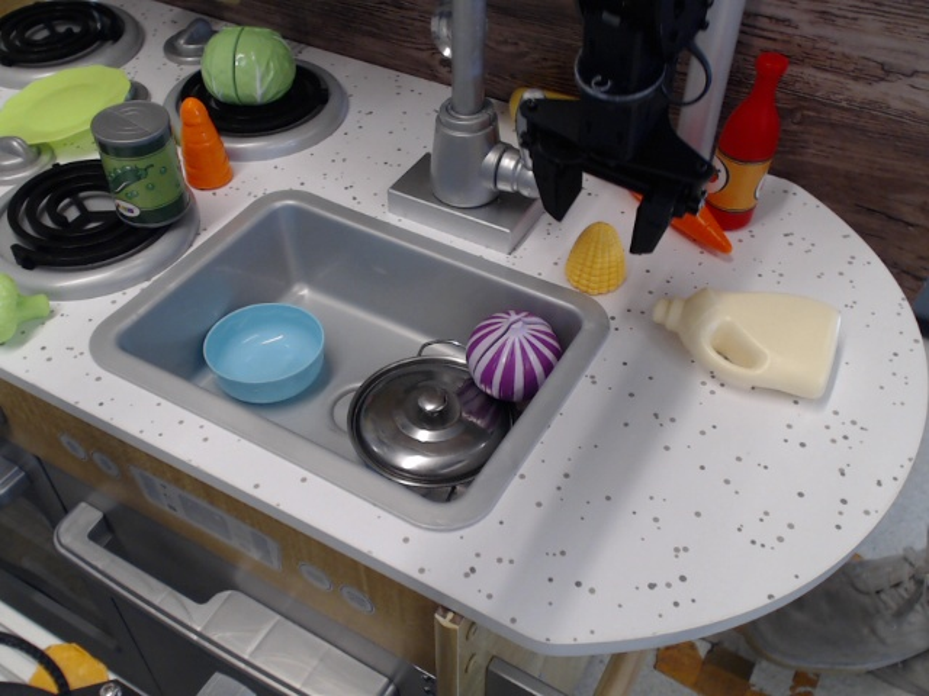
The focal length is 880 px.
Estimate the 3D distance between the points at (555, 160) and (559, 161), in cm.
0.4
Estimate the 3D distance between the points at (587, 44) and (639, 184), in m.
0.09
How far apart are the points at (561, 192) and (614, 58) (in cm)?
11.0
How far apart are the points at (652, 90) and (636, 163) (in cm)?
4.4
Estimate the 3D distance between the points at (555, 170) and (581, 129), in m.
0.04
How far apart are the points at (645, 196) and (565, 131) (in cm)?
5.1
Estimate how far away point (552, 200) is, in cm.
47.8
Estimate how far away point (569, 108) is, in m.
0.44
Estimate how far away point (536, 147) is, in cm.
45.2
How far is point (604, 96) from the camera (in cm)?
38.5
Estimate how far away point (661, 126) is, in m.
0.43
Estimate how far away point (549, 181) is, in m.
0.46
